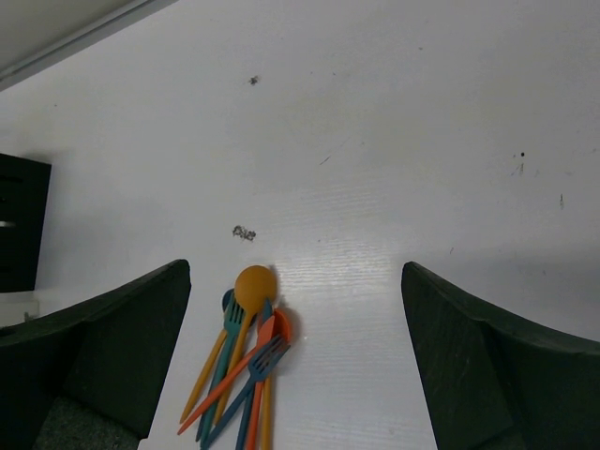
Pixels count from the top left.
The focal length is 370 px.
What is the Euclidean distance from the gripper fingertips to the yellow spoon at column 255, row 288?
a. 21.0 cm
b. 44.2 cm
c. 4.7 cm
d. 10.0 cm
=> a
